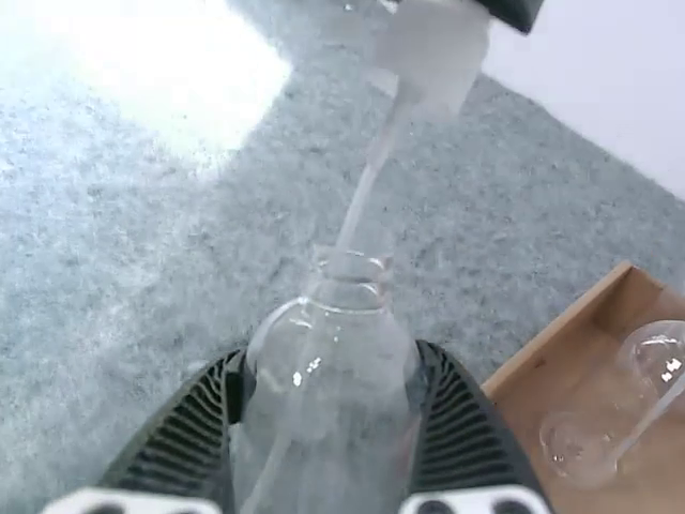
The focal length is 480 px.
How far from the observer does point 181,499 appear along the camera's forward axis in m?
0.07

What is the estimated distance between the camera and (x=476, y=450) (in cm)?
8.9

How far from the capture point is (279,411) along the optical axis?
11.9cm

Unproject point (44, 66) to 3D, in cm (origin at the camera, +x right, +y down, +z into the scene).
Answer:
(-24.8, -15.4, 38.9)

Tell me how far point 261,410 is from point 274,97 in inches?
13.31

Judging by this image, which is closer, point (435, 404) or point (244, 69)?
point (435, 404)

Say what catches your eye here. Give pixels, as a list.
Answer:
- clear bottle [332,343]

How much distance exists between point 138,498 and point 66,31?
47.2 centimetres

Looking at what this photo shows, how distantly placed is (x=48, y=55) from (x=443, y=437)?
45.3cm

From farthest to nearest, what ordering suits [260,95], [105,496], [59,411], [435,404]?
[260,95], [59,411], [435,404], [105,496]

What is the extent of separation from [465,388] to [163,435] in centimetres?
6.4

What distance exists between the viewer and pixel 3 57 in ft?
1.28

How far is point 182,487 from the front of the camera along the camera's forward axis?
0.08 metres

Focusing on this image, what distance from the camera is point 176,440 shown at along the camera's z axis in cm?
8.9

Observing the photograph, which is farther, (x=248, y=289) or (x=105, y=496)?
(x=248, y=289)

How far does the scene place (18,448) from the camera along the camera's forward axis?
0.23 metres

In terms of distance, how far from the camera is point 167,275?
0.29 metres

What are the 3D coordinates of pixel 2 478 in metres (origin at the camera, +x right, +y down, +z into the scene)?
(-0.160, 0.101, 0.218)
